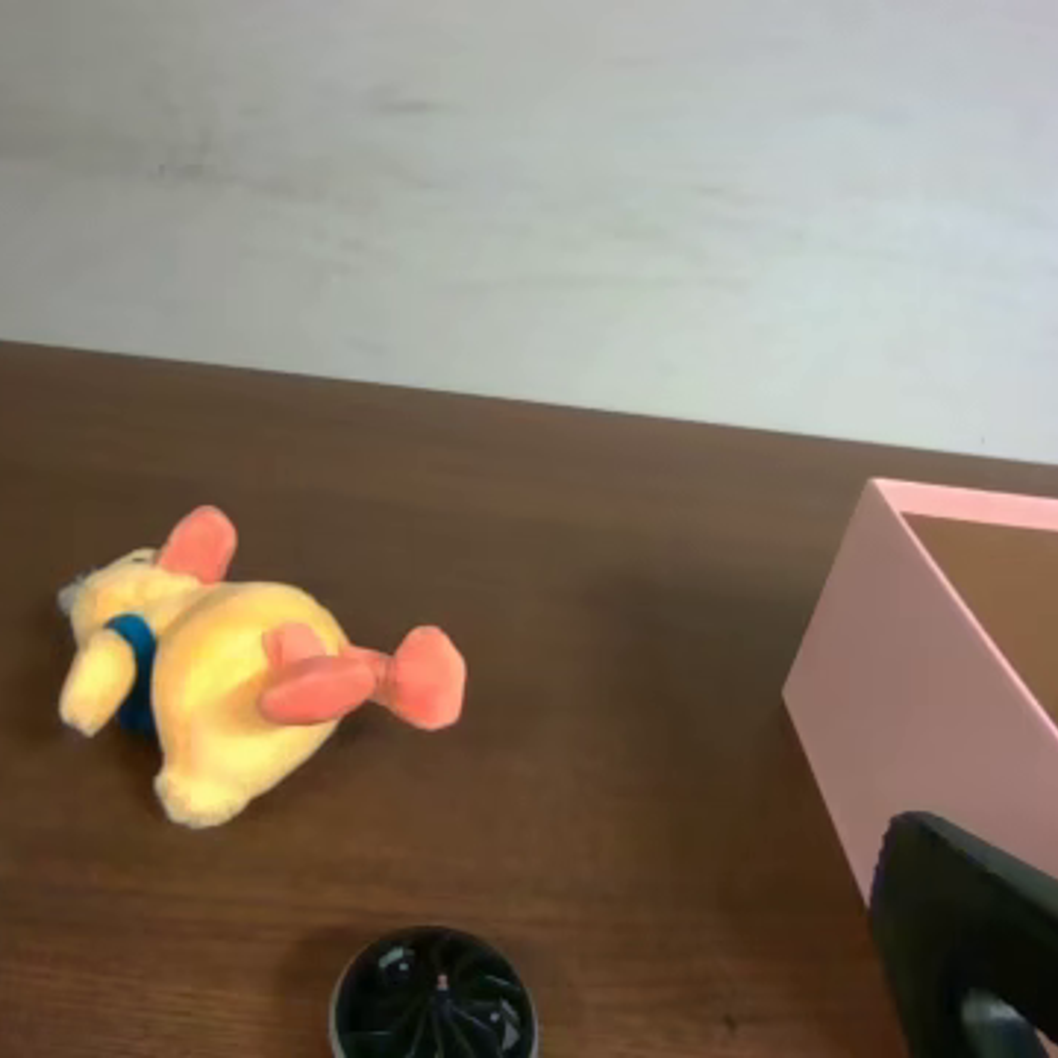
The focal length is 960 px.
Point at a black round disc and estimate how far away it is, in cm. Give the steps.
Location: (430, 988)
Opposite edges: (336, 991), (527, 991)
Apparent span = 527 - 336 = 191 px
True span ≈ 4.9 cm
Distance = focal length * true span / apparent span = 960 * 4.9 / 191 = 24.6 cm
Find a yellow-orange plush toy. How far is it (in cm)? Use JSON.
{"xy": [221, 662], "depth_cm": 29.5}
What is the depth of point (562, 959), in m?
0.28
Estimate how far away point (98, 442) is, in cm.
51.5
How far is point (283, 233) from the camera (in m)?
0.57
